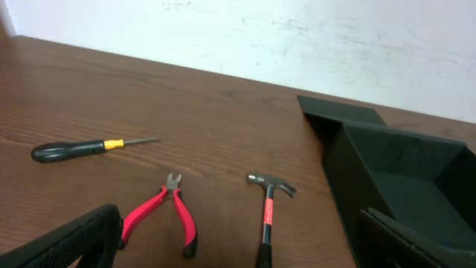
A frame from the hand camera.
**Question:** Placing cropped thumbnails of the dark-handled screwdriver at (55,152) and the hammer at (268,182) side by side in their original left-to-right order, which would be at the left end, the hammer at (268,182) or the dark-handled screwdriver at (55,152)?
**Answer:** The dark-handled screwdriver

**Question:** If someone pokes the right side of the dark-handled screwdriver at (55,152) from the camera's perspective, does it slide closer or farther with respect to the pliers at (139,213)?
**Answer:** Farther

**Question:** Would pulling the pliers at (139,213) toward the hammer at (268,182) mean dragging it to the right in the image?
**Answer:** Yes

